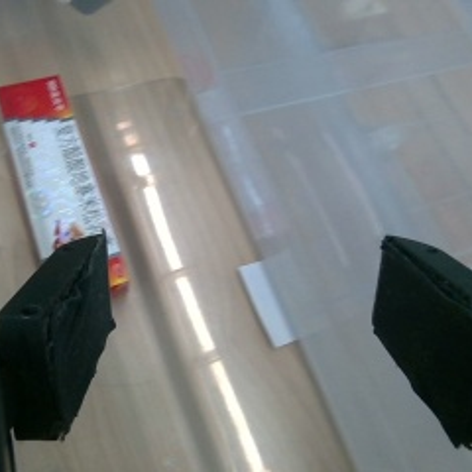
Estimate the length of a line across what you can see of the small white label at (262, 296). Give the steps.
Actual span ~ 5.2 cm
Opposite edges: (248, 266), (285, 344)
Span in pixels = sqrt((285 - 248)**2 + (344 - 266)**2) = 86 px
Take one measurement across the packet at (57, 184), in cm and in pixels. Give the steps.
Actual span ~ 4.0 cm
Opposite edges: (21, 195), (93, 175)
Span in pixels = sqrt((93 - 21)**2 + (195 - 175)**2) = 75 px
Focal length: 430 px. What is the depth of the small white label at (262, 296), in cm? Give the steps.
Distance from the camera = focal length * actual span / span in pixels = 430 * 5.2 / 86 = 26.0 cm
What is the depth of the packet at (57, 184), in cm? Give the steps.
Distance from the camera = focal length * actual span / span in pixels = 430 * 4.0 / 75 = 22.9 cm
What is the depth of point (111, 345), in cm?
23.7
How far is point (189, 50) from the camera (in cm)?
32.4
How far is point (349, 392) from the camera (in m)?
0.25
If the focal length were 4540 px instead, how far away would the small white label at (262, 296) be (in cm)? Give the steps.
Distance from the camera = focal length * actual span / span in pixels = 4540 * 5.2 / 86 = 274.5 cm
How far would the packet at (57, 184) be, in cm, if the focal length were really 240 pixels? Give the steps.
Distance from the camera = focal length * actual span / span in pixels = 240 * 4.0 / 75 = 12.8 cm
